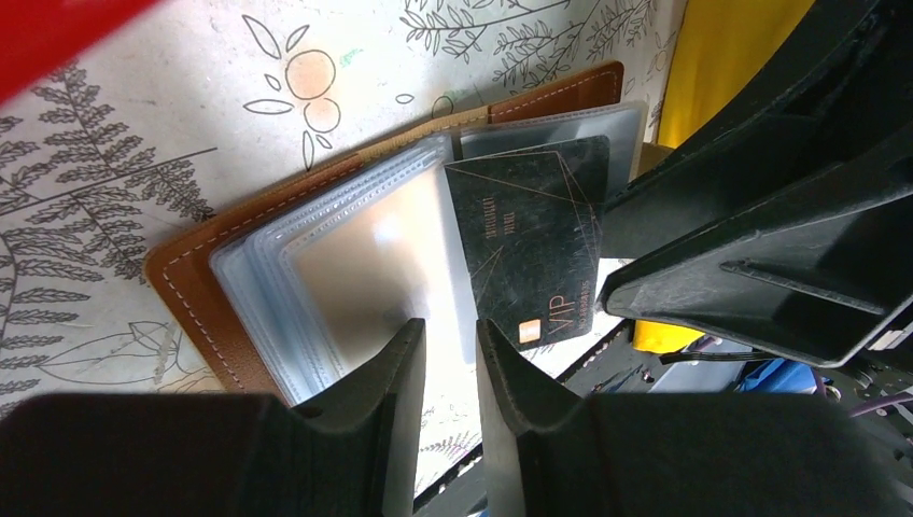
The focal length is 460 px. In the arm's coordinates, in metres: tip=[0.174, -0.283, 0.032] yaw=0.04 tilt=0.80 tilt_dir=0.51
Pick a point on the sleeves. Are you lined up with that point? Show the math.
Sleeves: pixel (450, 330)
Spot straight below the gripper: (434, 309)
Gap right in the image ≈ 0.008 m
Gap up in the image ≈ -0.014 m
Image right, in the arm's axes = (cos(yaw), sin(yaw)) = (cos(0.04), sin(0.04)) = (0.999, 0.040)
Image up, in the arm's axes = (-sin(yaw), cos(yaw)) = (-0.040, 0.999)
Move = gap right × image right + gap up × image up = 0.008 × (0.999, 0.040) + (-0.014) × (-0.040, 0.999) = (0.009, -0.014) m
Target = tip + move = (0.174, -0.283) + (0.009, -0.014) = (0.183, -0.297) m
Length of the move = √(0.009² + (-0.014)²) = 0.017 m
Lined up (within 0.02 m)? 0.017 < 0.02, so yes
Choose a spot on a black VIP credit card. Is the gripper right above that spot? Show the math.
Black VIP credit card: pixel (528, 237)
Spot straight below the gripper: (434, 309)
Gap right in the image ≈ 0.030 m
Gap up in the image ≈ 0.022 m
Image right, in the arm's axes = (cos(yaw), sin(yaw)) = (cos(0.04), sin(0.04)) = (0.999, 0.040)
Image up, in the arm's axes = (-sin(yaw), cos(yaw)) = (-0.040, 0.999)
Move = gap right × image right + gap up × image up = 0.030 × (0.999, 0.040) + 0.022 × (-0.040, 0.999) = (0.029, 0.023) m
Target = tip + move = (0.174, -0.283) + (0.029, 0.023) = (0.203, -0.260) m
Length of the move = √(0.029² + 0.023²) = 0.037 m
Lined up (within 0.02 m)? 0.037 ≥ 0.02, so no
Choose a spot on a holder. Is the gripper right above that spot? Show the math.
Holder: pixel (188, 276)
Spot straight below the gripper: (434, 309)
Gap right in the image ≈ -0.065 m
Gap up in the image ≈ 0.039 m
Image right, in the arm's axes = (cos(yaw), sin(yaw)) = (cos(0.04), sin(0.04)) = (0.999, 0.040)
Image up, in the arm's axes = (-sin(yaw), cos(yaw)) = (-0.040, 0.999)
Move = gap right × image right + gap up × image up = -0.065 × (0.999, 0.040) + 0.039 × (-0.040, 0.999) = (-0.066, 0.036) m
Target = tip + move = (0.174, -0.283) + (-0.066, 0.036) = (0.108, -0.247) m
Length of the move = √((-0.066)² + 0.036²) = 0.075 m
Lined up (within 0.02 m)? 0.075 ≥ 0.02, so no
